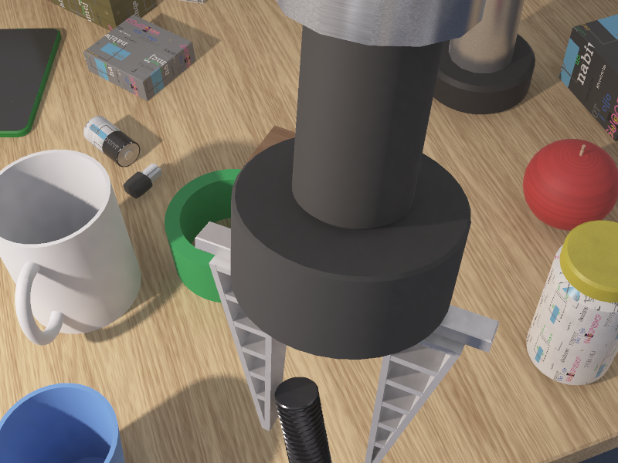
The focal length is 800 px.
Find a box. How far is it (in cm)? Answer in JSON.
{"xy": [140, 57], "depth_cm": 78.0}
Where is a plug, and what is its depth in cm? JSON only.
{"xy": [142, 180], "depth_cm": 69.6}
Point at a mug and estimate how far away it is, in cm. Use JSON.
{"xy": [74, 265], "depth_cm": 55.4}
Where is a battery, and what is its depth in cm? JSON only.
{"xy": [111, 141], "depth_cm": 71.0}
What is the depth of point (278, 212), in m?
0.264
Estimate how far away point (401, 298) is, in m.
0.251
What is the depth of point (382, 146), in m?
0.236
